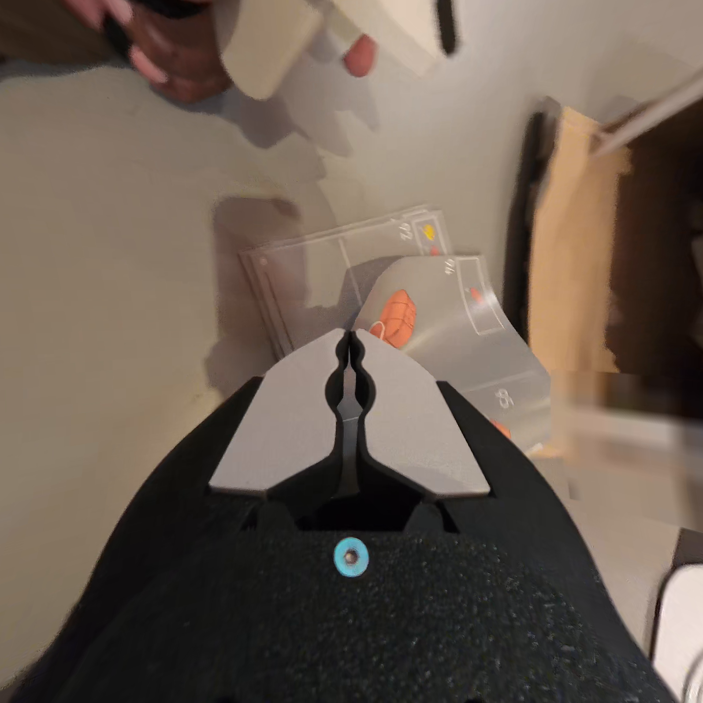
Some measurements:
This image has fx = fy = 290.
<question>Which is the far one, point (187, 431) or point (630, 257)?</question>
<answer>point (630, 257)</answer>
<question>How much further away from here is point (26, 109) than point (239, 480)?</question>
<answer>8 cm</answer>
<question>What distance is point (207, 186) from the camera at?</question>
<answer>16 cm</answer>
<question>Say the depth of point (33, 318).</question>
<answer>14 cm</answer>
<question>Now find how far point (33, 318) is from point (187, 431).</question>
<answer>9 cm</answer>
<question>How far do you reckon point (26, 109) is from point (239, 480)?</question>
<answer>21 cm</answer>
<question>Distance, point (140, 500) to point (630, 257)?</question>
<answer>34 cm</answer>
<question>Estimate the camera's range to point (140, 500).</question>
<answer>6 cm</answer>
